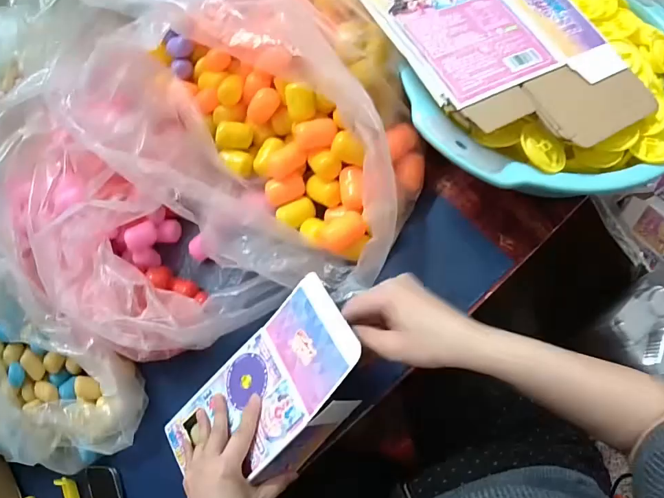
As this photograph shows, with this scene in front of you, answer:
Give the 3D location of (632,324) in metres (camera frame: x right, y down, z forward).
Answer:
(0.419, 0.108, 0.486)

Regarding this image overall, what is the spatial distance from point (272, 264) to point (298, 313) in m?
0.07

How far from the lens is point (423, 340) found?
0.32m

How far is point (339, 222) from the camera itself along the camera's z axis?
450 millimetres

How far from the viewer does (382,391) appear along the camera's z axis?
44.1 cm

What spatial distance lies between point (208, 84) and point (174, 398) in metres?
0.41

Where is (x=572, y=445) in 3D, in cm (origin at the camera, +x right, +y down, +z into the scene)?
(28.5, 24.7, 42.2)

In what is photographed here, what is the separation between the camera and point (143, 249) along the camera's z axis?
533 millimetres

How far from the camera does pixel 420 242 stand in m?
0.48

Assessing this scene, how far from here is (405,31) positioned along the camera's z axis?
35.9 cm

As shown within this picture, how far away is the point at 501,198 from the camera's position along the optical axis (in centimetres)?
46.7

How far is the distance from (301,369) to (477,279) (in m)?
0.22

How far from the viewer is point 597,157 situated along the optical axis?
32.7 centimetres

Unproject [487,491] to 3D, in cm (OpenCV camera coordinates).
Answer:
(10.7, 18.4, 26.7)

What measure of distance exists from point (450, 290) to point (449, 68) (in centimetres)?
23.7

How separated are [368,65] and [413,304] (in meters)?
0.26

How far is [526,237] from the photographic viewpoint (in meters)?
0.45
